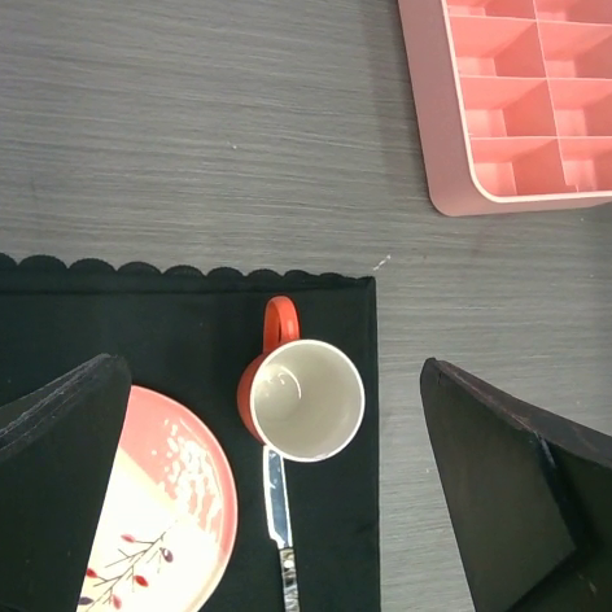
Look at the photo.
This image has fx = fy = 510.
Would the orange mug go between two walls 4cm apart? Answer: no
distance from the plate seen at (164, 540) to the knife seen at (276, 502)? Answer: My estimate is 9.6cm.
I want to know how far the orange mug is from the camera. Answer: Somewhere near 43.6cm.
